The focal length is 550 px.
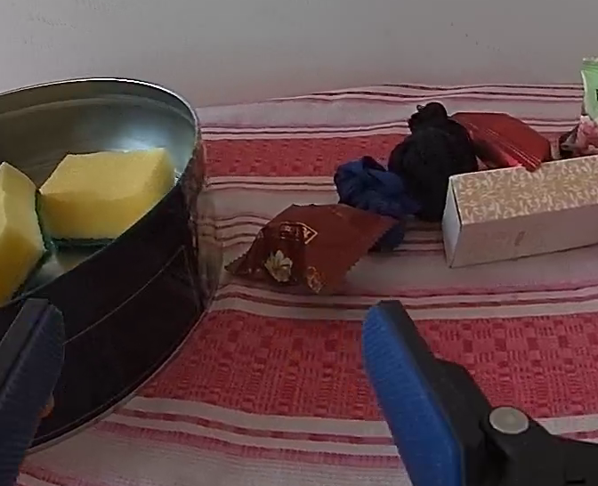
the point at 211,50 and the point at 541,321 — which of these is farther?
the point at 211,50

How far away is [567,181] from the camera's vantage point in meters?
0.222

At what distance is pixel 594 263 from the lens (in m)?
0.239

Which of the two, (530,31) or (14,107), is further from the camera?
(530,31)

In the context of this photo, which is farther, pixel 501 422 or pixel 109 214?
pixel 109 214

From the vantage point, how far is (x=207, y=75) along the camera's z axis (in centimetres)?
41.9

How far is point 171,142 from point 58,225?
8.3cm

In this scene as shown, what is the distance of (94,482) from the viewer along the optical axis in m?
0.175

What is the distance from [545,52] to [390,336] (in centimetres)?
38.0

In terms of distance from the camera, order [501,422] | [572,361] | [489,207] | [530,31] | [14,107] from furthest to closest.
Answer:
[530,31]
[14,107]
[489,207]
[572,361]
[501,422]

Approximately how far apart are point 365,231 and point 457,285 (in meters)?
0.052

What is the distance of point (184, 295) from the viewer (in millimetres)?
225

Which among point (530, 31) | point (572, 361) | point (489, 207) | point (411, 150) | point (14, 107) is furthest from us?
point (530, 31)

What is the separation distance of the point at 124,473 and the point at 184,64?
32.8cm

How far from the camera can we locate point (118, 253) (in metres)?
0.181

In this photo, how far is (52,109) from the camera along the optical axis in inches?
13.70

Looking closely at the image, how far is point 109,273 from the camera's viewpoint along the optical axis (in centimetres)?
18.0

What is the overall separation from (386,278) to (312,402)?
0.248ft

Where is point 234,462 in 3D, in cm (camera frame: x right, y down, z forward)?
(-2.0, 7.8, 18.2)

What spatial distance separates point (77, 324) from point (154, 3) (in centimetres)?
30.0

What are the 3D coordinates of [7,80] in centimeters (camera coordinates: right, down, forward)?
(-25.9, -14.2, 42.3)

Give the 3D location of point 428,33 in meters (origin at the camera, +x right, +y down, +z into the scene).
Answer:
(0.104, -0.157, 0.392)

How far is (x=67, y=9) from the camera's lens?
1.260ft
